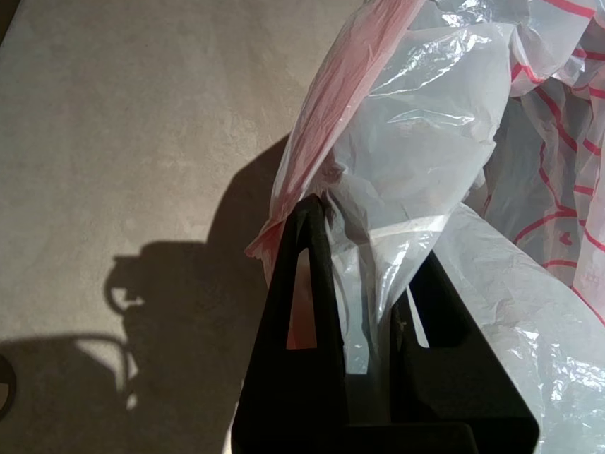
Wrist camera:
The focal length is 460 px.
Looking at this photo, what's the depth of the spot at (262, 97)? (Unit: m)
I'd estimate 0.429 m.
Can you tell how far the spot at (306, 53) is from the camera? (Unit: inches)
Maybe 17.3 in.
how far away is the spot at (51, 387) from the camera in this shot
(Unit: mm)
Roughly 360 mm from the viewpoint.
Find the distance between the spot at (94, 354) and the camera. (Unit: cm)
It's 37.1 cm away.
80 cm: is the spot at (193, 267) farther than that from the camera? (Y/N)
N.
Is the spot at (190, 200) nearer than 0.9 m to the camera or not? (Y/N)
Y.
